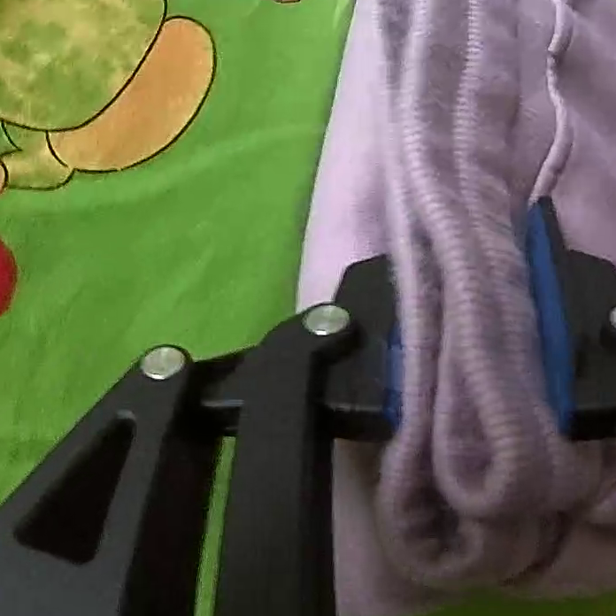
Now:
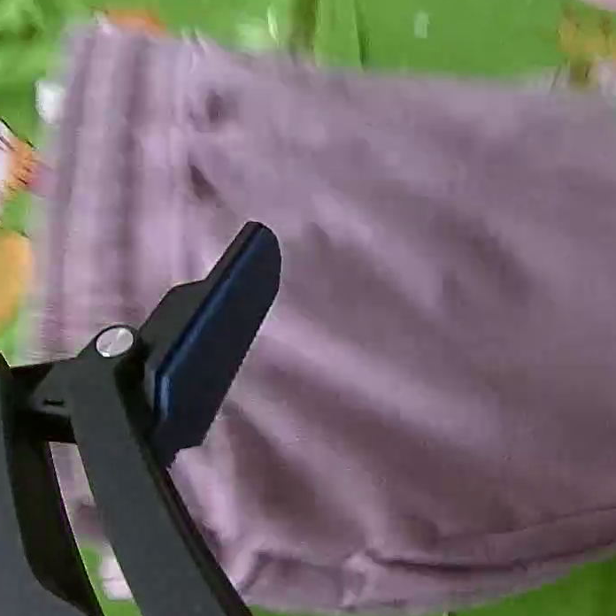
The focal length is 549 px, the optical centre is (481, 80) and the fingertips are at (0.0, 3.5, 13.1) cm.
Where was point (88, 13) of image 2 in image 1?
out of view
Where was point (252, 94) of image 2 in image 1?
out of view
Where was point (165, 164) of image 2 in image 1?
[547, 33]
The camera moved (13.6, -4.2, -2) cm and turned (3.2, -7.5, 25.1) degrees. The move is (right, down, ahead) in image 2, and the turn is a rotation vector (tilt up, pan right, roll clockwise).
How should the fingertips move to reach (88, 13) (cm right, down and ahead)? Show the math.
In image 1: out of view, so can't triangulate
Depth by eye ≈ 24.9 cm
Right of the camera ≈ -22.1 cm
Down from the camera ≈ -3.8 cm
From the fingertips = (right, down, depth) - fingertips = (-22.1, -3.8, 24.9) - (0.0, 3.5, 13.1) = (-22.1, -7.3, 11.8) cm
Would closing now pinch that exact spot? no
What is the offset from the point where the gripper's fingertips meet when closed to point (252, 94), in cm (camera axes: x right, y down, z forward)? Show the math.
In image 1: out of view, so can't triangulate
Depth by eye ≈ 19.1 cm
Right of the camera ≈ -8.5 cm
Down from the camera ≈ 0.5 cm
From the fingertips = (right, down, depth) - fingertips = (-8.5, 0.5, 19.1) - (0.0, 3.5, 13.1) = (-8.5, -3.0, 6.0) cm
Would closing now pinch that exact spot? no
